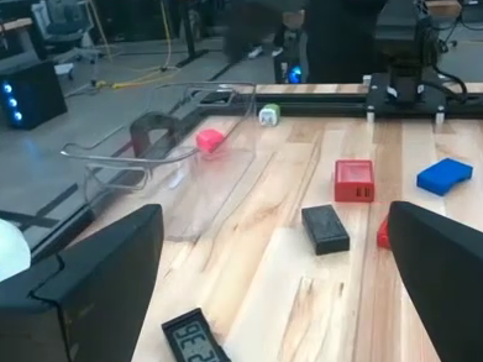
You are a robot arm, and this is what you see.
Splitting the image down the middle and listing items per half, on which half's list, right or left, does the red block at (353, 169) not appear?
left

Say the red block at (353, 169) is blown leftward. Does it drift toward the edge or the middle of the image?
the middle

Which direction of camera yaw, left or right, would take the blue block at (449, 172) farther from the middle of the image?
left

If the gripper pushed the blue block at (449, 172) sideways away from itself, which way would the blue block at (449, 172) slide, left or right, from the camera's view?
right

